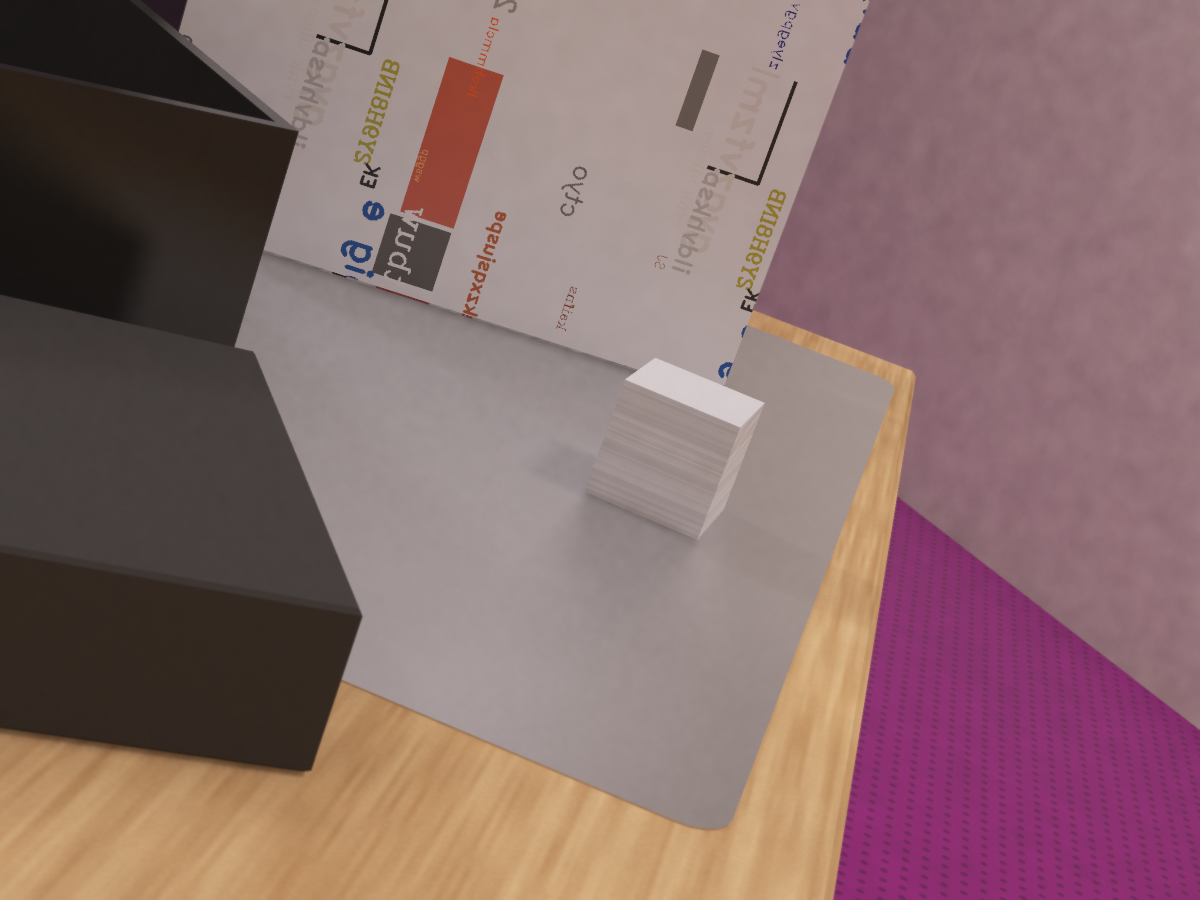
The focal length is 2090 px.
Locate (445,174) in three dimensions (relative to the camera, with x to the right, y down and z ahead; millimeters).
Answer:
(-43, -76, 580)

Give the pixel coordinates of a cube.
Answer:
[674, 447]

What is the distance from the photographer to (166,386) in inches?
14.71

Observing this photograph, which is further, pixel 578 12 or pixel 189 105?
pixel 578 12

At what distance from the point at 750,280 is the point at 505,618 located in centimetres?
21.5

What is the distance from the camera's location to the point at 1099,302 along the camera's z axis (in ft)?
11.62

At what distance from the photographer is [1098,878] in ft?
8.59

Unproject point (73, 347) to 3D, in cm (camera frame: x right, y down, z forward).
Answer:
(-9.5, -1.8, 37.6)

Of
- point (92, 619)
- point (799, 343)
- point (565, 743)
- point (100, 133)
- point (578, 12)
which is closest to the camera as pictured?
point (92, 619)

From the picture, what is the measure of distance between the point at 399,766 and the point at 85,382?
89 millimetres

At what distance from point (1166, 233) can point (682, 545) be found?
312.2cm

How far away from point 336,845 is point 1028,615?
329.8 centimetres

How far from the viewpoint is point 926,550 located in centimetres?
365.4

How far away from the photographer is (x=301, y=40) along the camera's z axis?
1.859 ft

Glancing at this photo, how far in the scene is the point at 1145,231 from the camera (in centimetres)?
347.5

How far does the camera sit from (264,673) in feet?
1.02

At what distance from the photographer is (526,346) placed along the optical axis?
1.924ft

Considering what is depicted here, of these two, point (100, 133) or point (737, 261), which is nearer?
point (100, 133)
